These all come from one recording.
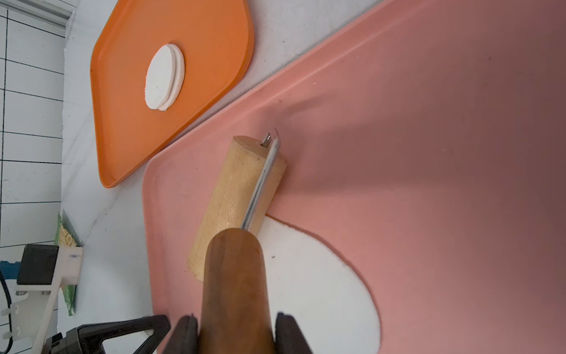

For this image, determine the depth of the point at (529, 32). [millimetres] ~131 millimetres
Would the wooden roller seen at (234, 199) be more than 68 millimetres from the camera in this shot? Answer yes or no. yes
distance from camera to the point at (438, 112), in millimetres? ~148 millimetres
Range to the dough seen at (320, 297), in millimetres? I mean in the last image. ~177 millimetres
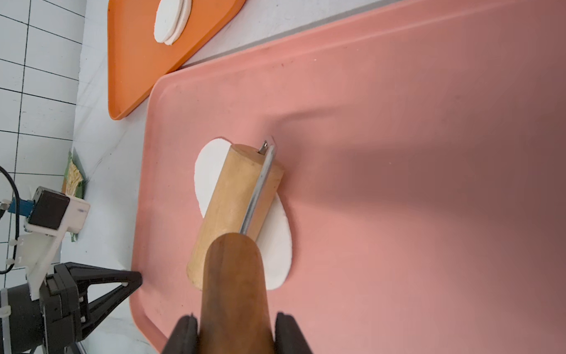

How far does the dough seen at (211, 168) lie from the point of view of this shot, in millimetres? ~240 millimetres
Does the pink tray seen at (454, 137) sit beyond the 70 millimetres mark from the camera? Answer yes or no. yes
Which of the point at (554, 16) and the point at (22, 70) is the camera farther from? the point at (22, 70)
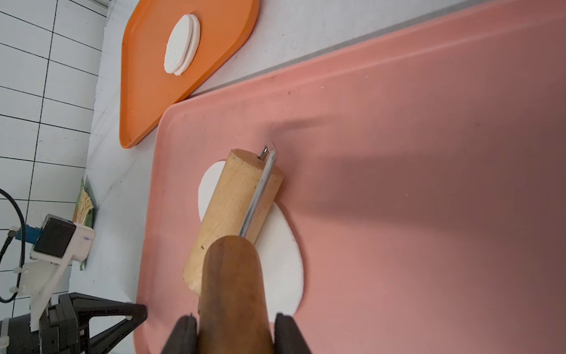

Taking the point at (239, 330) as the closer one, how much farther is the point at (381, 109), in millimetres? ~81 millimetres
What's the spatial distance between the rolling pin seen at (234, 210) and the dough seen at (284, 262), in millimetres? ~46 millimetres
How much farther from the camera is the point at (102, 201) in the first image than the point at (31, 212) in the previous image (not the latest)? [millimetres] 169 millimetres
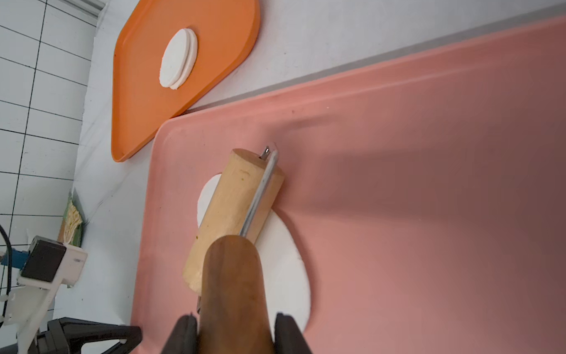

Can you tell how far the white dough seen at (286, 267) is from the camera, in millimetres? ~181 millimetres
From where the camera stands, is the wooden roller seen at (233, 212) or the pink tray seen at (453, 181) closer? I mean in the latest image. the pink tray
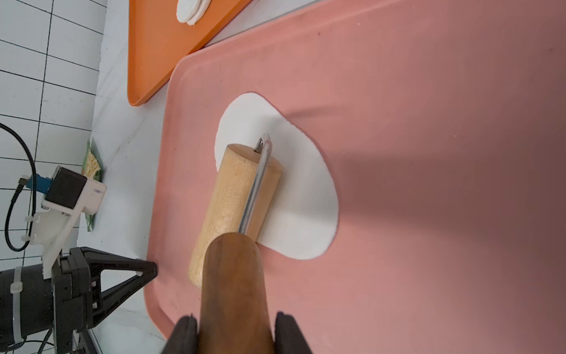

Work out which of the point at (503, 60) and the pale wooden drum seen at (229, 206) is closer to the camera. the point at (503, 60)
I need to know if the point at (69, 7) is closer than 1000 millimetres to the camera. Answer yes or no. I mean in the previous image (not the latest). yes
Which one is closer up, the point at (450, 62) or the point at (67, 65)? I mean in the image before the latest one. the point at (450, 62)
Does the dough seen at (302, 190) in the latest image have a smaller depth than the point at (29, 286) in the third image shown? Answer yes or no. yes
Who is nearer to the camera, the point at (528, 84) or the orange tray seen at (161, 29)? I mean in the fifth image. the point at (528, 84)
